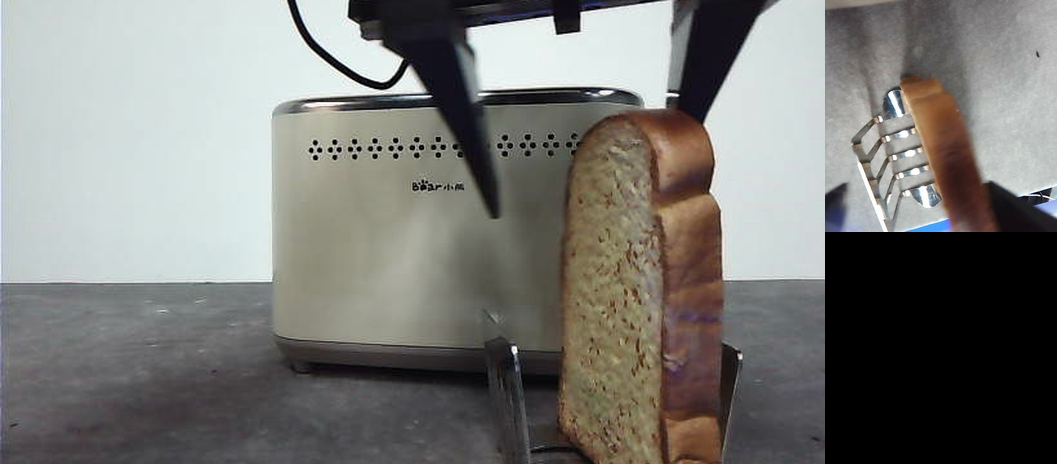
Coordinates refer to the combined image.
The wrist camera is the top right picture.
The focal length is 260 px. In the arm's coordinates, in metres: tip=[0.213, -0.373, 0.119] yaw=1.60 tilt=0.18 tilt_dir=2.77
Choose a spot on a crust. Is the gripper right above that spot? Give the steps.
Crust: pixel (941, 143)
Spot straight below the gripper: (909, 144)
Offset right in the picture: about 0.008 m
Offset up in the picture: about 0.031 m
Picture right, in the arm's axes = (cos(yaw), sin(yaw)) = (cos(1.60), sin(1.60)) = (-0.029, 1.000)
Picture up, in the arm's axes = (-sin(yaw), cos(yaw)) = (-1.000, -0.029)
Move = offset right * picture right + offset up * picture up = 0.008 * (-0.029, 1.000) + 0.031 * (-1.000, -0.029) = (-0.031, 0.007) m
New position = tip + move = (0.213, -0.373) + (-0.031, 0.007) = (0.182, -0.366) m
Length of the move = sqrt((-0.031)^2 + 0.007^2) = 0.032 m
Lined up (within 0.02 m)? 0.032 >= 0.02, so no
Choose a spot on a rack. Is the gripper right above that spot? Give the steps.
Rack: pixel (913, 171)
Spot straight below the gripper: (909, 144)
Offset right in the picture: about 0.004 m
Offset up in the picture: about -0.026 m
Picture right, in the arm's axes = (cos(yaw), sin(yaw)) = (cos(1.60), sin(1.60)) = (-0.029, 1.000)
Picture up, in the arm's axes = (-sin(yaw), cos(yaw)) = (-1.000, -0.029)
Move = offset right * picture right + offset up * picture up = 0.004 * (-0.029, 1.000) + (-0.026) * (-1.000, -0.029) = (0.026, 0.005) m
New position = tip + move = (0.213, -0.373) + (0.026, 0.005) = (0.239, -0.368) m
Length of the move = sqrt(0.026^2 + 0.005^2) = 0.026 m
Lined up (within 0.02 m)? 0.026 >= 0.02, so no
